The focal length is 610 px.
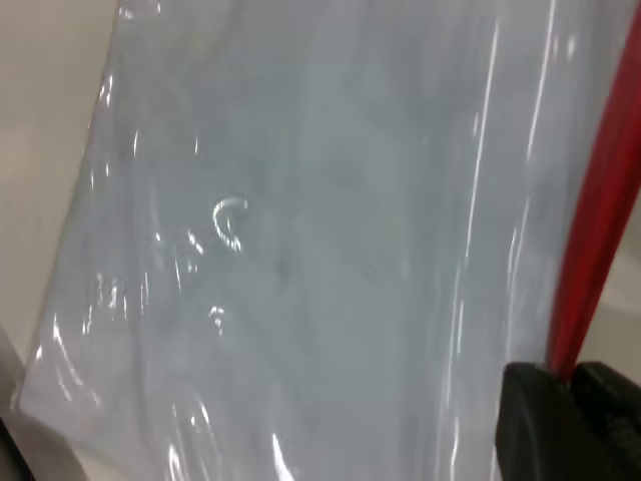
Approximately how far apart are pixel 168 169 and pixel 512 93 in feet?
0.439

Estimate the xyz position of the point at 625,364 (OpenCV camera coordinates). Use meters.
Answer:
(0.099, 0.038, 0.196)

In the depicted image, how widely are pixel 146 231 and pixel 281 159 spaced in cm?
6.5

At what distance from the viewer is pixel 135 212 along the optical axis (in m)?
0.250

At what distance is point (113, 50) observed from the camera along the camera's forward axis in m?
0.257

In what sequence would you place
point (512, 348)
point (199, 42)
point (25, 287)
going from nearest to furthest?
point (512, 348), point (199, 42), point (25, 287)

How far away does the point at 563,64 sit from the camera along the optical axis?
0.216m

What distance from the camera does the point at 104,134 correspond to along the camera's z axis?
0.261 m

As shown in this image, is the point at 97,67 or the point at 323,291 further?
the point at 97,67

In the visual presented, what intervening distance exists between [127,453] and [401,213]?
6.05 inches

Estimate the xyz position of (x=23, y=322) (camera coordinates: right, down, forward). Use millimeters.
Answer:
(-134, 35, 284)

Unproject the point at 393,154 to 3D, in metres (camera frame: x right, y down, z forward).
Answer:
(0.027, -0.032, 0.214)

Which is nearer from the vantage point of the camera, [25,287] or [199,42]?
[199,42]

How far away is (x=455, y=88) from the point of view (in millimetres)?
210

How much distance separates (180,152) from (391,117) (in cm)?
8.5

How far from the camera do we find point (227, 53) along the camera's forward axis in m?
0.238

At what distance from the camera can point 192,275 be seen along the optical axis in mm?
240

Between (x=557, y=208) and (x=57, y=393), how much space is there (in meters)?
0.216

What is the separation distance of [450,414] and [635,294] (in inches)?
2.80

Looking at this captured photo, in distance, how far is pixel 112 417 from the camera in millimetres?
257

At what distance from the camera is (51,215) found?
27.4cm

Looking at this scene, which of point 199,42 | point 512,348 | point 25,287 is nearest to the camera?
point 512,348

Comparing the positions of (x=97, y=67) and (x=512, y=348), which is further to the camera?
(x=97, y=67)
